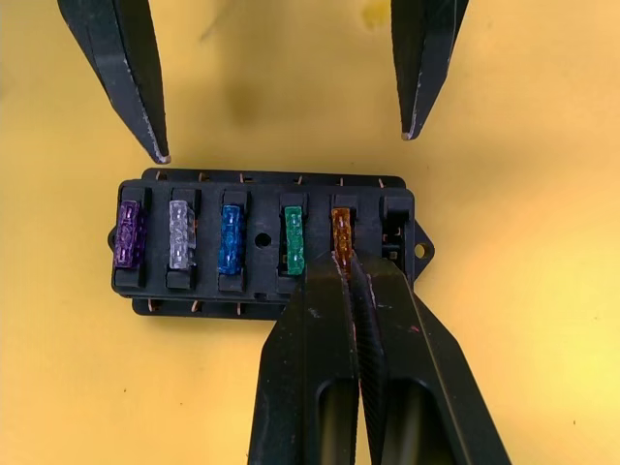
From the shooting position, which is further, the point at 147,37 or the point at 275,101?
the point at 275,101

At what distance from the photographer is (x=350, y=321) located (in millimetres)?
67

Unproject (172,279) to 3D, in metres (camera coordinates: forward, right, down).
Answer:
(0.106, -0.038, 0.014)

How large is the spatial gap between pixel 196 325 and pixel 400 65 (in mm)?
106

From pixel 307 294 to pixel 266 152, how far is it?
79 millimetres

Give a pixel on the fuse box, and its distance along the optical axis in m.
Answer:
(263, 243), 0.112 m

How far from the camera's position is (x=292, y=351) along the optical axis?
0.063m

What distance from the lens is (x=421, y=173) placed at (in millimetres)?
137

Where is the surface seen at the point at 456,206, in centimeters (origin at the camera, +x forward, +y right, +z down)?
(13.6, 5.3, -0.9)

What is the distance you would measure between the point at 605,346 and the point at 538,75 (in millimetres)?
102

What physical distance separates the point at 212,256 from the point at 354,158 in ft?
0.205

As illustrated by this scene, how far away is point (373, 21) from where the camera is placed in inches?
5.79

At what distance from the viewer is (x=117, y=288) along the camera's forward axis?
108 millimetres

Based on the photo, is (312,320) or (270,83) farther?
(270,83)

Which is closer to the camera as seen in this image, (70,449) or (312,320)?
(312,320)

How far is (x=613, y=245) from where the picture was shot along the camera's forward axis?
135 mm

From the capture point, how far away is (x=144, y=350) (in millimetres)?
130

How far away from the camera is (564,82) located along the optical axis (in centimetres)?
14.3
